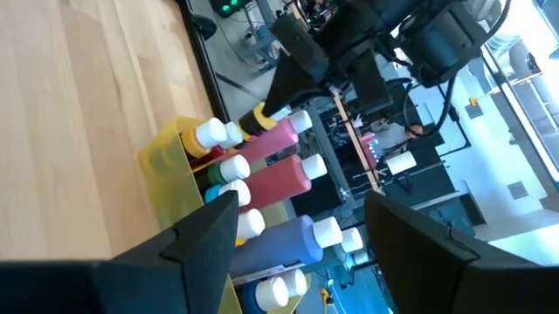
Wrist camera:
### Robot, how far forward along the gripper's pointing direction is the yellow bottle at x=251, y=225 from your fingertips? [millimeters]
142 mm

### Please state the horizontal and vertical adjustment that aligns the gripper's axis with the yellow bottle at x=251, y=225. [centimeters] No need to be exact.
left by 4 cm; down by 11 cm

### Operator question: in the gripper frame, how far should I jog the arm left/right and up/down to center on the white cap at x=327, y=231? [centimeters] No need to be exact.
right by 4 cm; down by 12 cm

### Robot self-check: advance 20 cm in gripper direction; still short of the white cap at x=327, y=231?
nope

